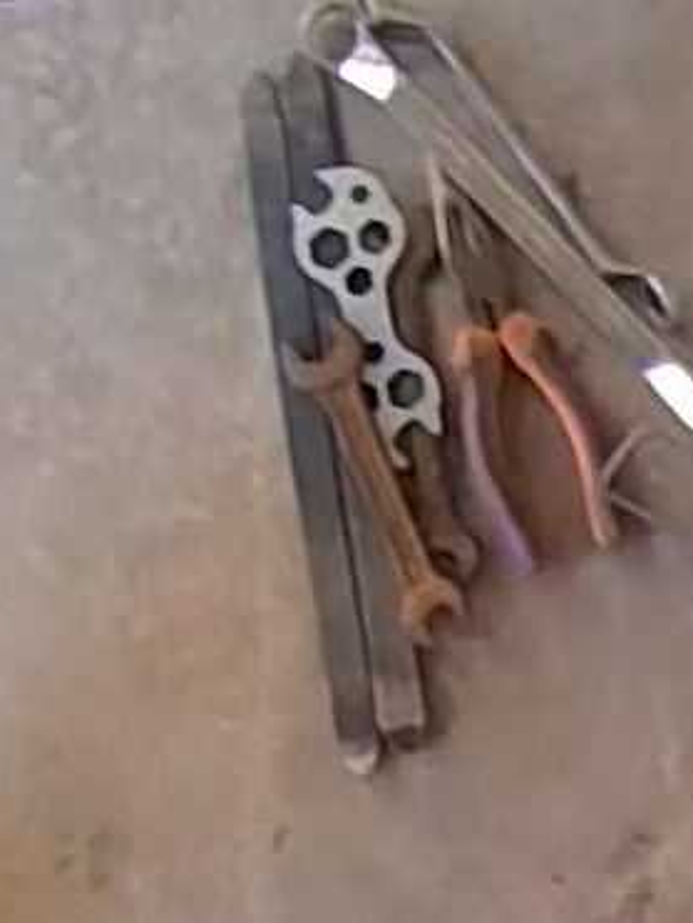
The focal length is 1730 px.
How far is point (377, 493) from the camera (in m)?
0.707
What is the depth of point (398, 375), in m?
0.709
